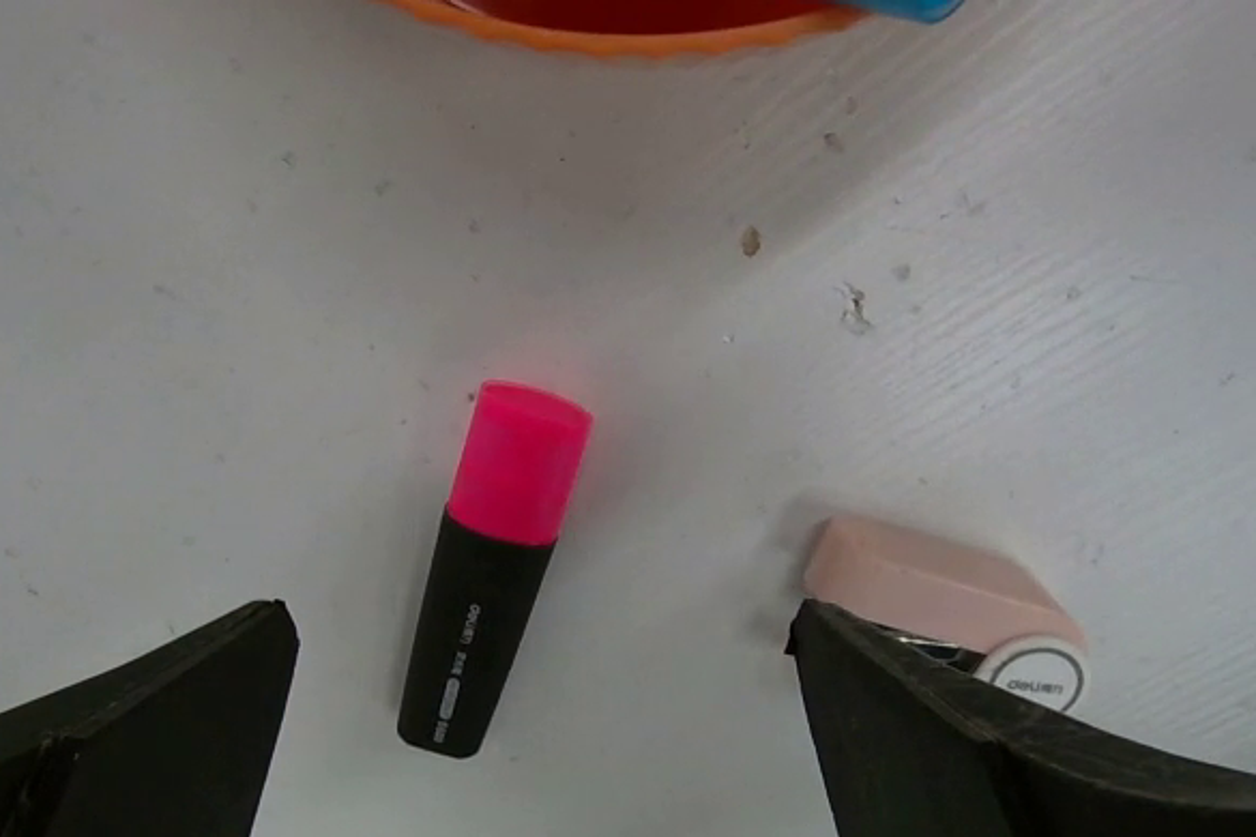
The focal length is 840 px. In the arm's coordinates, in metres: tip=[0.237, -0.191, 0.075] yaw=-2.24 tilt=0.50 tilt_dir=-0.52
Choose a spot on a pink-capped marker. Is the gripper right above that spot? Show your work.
Pink-capped marker: pixel (529, 434)
Going straight down, the gripper lands at: (566, 516)
Error right in the picture ≈ -0.008 m
Error up in the picture ≈ 0.021 m
Picture right, in the arm's axes = (cos(yaw), sin(yaw)) = (cos(-2.24), sin(-2.24)) = (-0.620, -0.784)
Picture up, in the arm's axes = (-sin(yaw), cos(yaw)) = (0.784, -0.620)
Move = error right · picture right + error up · picture up = -0.008 · (-0.620, -0.784) + 0.021 · (0.784, -0.620) = (0.021, -0.007) m
Target = tip + move = (0.237, -0.191) + (0.021, -0.007) = (0.258, -0.198) m
Length of the move = √(0.021² + (-0.007)²) = 0.022 m
Lined up (within 0.02 m)? 0.022 ≥ 0.02, so no
